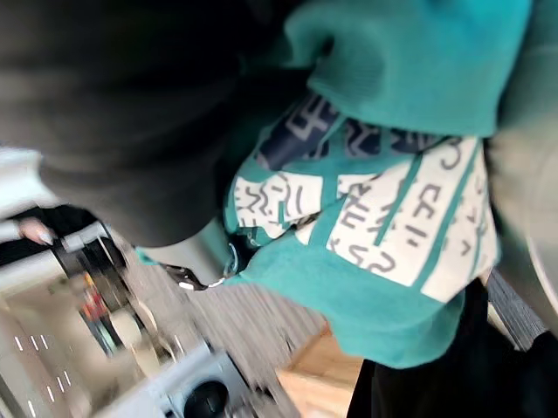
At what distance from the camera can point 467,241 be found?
0.077 metres

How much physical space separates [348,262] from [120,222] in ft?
0.252

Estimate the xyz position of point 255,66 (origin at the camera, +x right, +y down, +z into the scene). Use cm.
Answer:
(-0.8, -5.0, 9.4)

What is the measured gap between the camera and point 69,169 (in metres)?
0.071

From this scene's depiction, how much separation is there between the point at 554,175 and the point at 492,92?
0.059 meters

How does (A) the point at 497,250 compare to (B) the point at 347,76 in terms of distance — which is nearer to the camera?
(B) the point at 347,76

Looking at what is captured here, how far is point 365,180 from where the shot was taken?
7.9cm

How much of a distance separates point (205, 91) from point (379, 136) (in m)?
0.046

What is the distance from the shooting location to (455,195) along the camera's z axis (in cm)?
7.3

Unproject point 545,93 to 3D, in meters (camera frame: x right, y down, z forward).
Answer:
(0.085, -0.037, 0.085)

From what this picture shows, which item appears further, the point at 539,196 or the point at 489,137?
the point at 539,196

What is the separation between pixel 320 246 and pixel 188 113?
0.181ft

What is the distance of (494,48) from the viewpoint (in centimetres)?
7.8

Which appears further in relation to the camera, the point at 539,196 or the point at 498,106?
the point at 539,196

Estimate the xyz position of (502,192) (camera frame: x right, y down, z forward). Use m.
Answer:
(0.069, -0.005, 0.083)

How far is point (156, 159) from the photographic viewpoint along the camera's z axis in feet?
0.231

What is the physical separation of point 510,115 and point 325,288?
0.232ft

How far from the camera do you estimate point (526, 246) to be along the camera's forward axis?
0.376ft

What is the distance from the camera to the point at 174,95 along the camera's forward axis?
0.200ft

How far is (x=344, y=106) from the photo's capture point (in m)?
0.069
